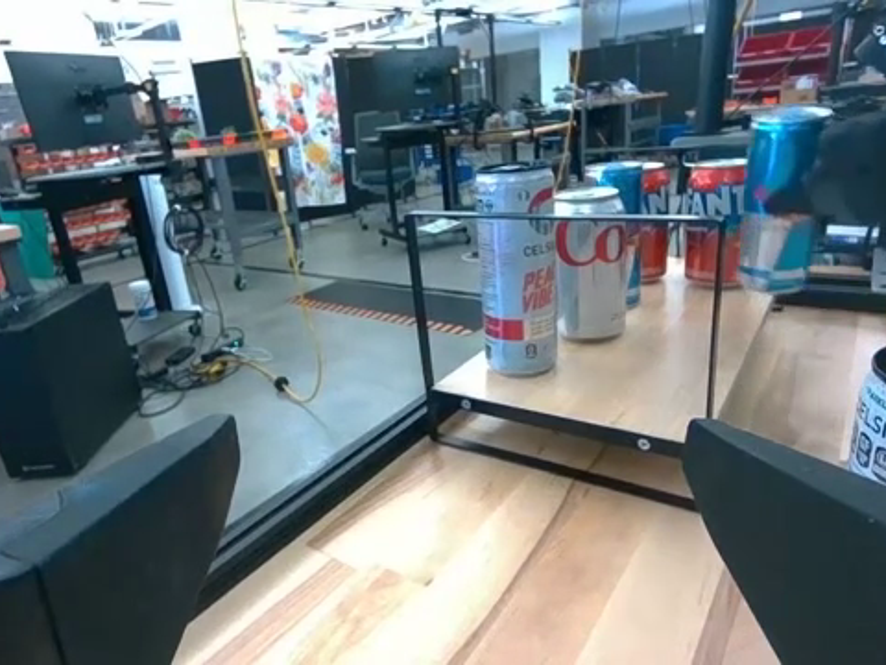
Prompt: can u tell if the silver blue-tabbed aluminium can at 783,148 is left or right of gripper
A) left
B) right
Response: B) right

Prompt: What planar nudge makes the fingers point straight at the silver canned beverage at 512,185?
A) right: 62 millimetres; up: 12 millimetres
B) left: 62 millimetres; up: 12 millimetres
Response: A) right: 62 millimetres; up: 12 millimetres

Prompt: To center the gripper on the white can at 591,241, go left or right?
A) right
B) left
Response: A) right

Prompt: The silver blue-tabbed aluminium can at 783,148 — how far ahead of the fingertips along the approach axis?
A) 339 millimetres
B) 169 millimetres
Response: A) 339 millimetres

Prompt: Along the approach direction, how far is the silver canned beverage at 512,185 past the fingertips?
A) 37 millimetres
B) 346 millimetres
C) 165 millimetres
D) 79 millimetres
Response: B) 346 millimetres

Prompt: What's the forward offset of the white can at 591,241 from the fingertips along the tool axis?
A) 136 millimetres
B) 387 millimetres
C) 229 millimetres
D) 652 millimetres
Response: B) 387 millimetres

